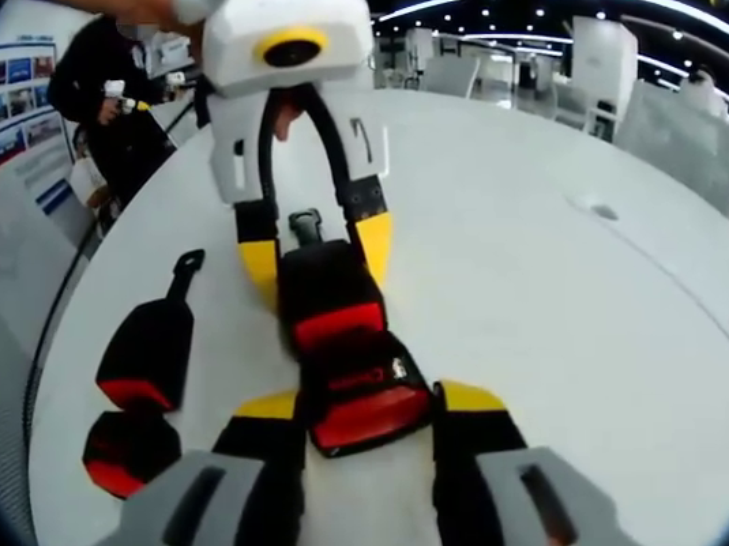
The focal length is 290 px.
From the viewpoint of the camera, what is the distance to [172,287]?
189 mm

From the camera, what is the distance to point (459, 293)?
0.573 feet

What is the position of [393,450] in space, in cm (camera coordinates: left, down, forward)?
(-1.2, 7.6, 10.6)

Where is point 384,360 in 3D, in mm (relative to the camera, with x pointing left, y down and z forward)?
(-8, 35, 113)

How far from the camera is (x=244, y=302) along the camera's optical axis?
7.08 inches

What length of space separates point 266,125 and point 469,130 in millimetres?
529

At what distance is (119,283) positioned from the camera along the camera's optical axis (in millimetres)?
204

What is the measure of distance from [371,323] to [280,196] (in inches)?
8.92

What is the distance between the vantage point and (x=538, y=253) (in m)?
0.20

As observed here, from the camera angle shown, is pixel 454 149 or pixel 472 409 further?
pixel 454 149

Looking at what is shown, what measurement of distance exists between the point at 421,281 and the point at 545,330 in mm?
87

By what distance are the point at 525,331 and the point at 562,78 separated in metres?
5.67

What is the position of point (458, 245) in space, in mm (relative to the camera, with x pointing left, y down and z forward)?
(-73, -21, 214)

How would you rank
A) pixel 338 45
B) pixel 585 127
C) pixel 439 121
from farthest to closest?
pixel 585 127 → pixel 439 121 → pixel 338 45

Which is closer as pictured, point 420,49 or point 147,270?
point 147,270

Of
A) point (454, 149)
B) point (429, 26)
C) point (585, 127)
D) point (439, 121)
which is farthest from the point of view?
point (429, 26)

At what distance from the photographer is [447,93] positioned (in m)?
1.17

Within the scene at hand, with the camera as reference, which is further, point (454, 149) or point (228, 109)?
point (454, 149)

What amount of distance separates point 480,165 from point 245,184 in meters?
0.33

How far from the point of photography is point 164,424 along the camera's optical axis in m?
0.10

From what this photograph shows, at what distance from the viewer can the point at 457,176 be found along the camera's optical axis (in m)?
0.32

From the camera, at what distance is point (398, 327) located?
6.23 inches

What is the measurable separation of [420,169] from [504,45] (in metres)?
6.18
